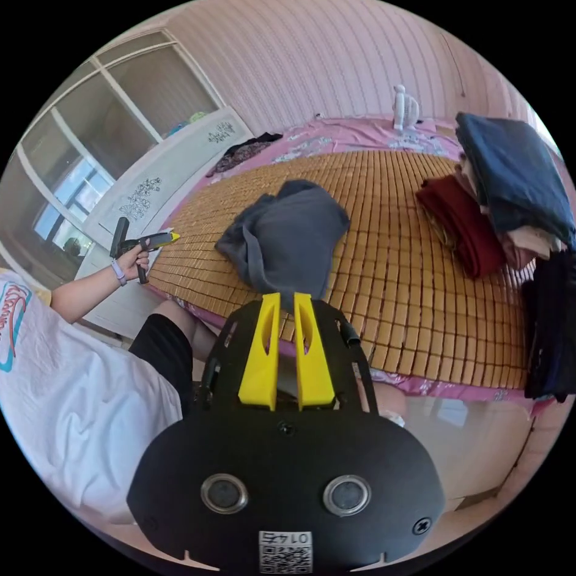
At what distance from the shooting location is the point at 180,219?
1.27 m

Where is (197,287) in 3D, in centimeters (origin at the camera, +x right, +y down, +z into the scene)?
(-38.5, -0.6, 66.8)

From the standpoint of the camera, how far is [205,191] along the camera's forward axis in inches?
54.80

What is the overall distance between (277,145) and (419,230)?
1620 millimetres

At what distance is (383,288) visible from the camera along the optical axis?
0.39 m

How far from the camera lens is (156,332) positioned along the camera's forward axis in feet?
1.71

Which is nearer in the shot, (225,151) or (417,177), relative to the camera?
(417,177)

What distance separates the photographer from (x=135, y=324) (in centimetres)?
147.7

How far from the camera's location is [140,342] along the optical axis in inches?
18.34

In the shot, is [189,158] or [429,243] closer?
[429,243]

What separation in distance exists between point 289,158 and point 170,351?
1.37 metres

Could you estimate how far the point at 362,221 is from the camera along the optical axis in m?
0.51

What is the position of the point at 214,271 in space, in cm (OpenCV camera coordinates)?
(-30.1, -7.1, 66.7)

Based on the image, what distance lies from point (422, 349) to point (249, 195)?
3.456 ft

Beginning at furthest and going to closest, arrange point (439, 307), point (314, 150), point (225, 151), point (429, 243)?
point (225, 151) > point (314, 150) > point (429, 243) > point (439, 307)

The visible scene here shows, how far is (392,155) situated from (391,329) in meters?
0.94

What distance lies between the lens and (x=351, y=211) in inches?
21.64

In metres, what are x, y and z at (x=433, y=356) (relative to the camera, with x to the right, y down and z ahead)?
(0.313, 0.142, 0.268)

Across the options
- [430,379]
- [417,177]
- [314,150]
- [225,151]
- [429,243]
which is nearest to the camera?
[430,379]

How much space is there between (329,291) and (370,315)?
12.1cm

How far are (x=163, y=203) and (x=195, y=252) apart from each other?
3.992 ft

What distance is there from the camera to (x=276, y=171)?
0.98 meters
